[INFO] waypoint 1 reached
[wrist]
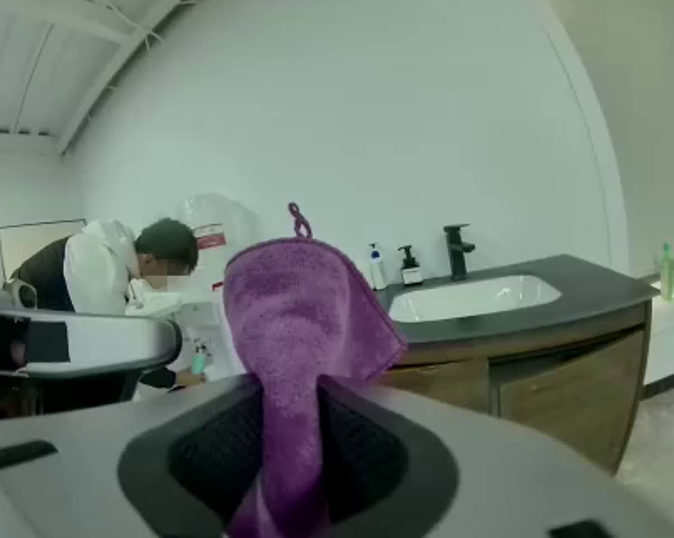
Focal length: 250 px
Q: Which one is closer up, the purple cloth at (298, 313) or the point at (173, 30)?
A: The purple cloth at (298, 313)
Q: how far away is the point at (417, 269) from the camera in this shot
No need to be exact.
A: About 91cm
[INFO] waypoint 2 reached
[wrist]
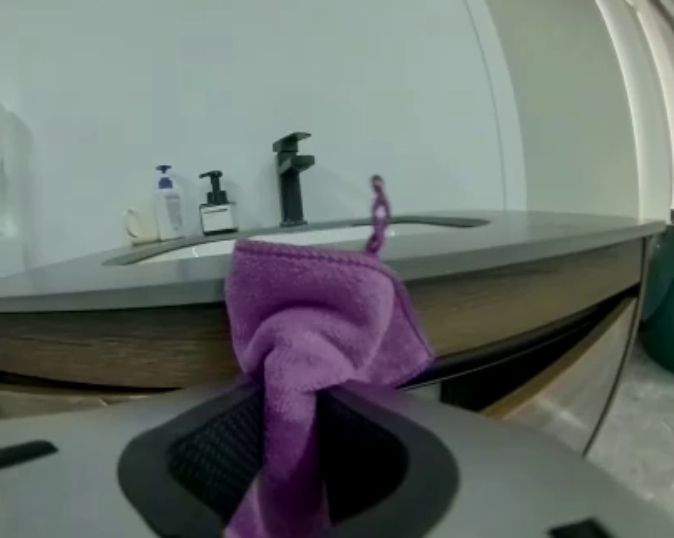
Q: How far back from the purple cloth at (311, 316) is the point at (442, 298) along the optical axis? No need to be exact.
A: About 4cm
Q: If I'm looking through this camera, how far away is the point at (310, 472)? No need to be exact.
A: About 9cm
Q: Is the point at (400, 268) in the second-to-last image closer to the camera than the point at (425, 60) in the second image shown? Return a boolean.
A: False
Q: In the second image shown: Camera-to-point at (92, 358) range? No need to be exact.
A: About 11cm
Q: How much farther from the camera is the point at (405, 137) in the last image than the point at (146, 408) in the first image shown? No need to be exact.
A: 52cm
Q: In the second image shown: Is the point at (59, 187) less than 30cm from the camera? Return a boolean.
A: False
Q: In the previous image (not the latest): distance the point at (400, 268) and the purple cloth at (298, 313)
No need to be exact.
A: About 92cm
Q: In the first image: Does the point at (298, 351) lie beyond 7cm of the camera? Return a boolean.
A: True
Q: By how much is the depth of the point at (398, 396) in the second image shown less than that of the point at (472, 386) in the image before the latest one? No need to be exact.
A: 43cm
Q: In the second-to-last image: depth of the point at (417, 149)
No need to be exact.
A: About 87cm
